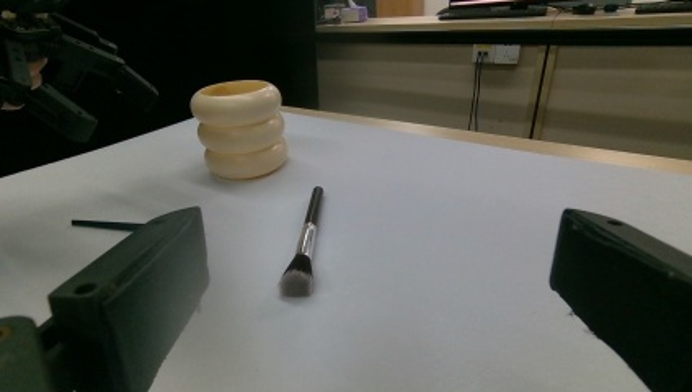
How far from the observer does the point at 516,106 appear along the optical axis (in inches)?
56.38

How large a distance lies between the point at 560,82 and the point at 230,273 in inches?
57.77

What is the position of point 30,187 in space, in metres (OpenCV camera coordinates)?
(-0.399, -0.010, 0.446)

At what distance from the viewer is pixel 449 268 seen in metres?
0.26

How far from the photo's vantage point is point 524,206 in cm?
32.9

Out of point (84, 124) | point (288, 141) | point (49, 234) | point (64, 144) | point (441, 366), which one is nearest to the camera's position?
point (441, 366)

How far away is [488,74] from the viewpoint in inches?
56.25

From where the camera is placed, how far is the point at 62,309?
0.05 metres

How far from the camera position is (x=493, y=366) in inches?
7.52

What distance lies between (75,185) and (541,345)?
0.52m

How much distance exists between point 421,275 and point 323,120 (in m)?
0.41

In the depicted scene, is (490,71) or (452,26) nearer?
(452,26)

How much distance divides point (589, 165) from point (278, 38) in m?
1.21

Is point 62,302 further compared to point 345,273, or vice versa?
point 345,273

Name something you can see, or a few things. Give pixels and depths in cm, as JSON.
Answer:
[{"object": "makeup brush", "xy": [302, 239], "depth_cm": 29.2}]

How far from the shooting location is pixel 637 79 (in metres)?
1.21

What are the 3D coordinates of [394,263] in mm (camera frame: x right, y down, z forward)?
(37, 53, 272)

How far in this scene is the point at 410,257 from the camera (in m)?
0.28
